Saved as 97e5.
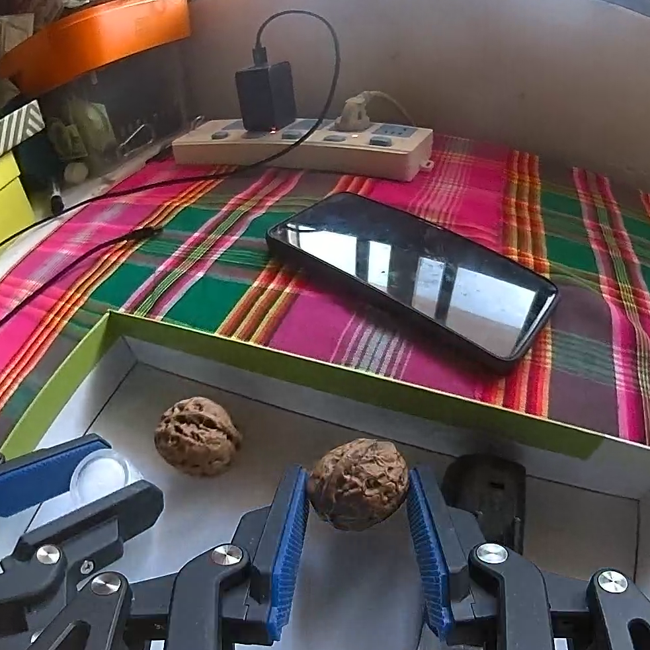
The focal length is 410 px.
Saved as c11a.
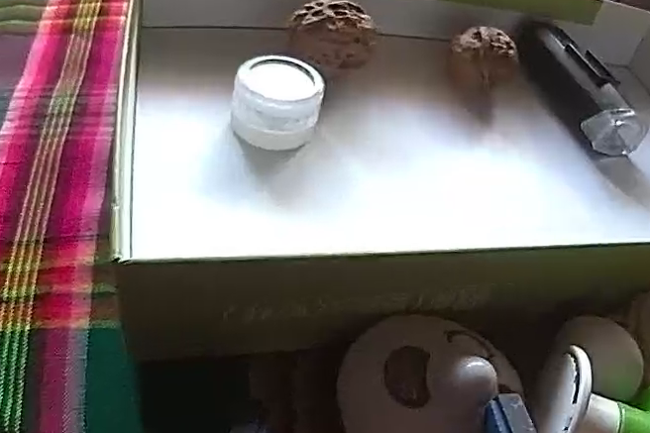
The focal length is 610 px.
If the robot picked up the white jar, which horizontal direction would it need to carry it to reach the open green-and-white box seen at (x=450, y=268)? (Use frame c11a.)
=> Right.
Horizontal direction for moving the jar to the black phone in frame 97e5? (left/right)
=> Right.
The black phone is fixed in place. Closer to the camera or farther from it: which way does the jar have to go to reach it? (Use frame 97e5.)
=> Farther.
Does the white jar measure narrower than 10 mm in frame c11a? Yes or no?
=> No.
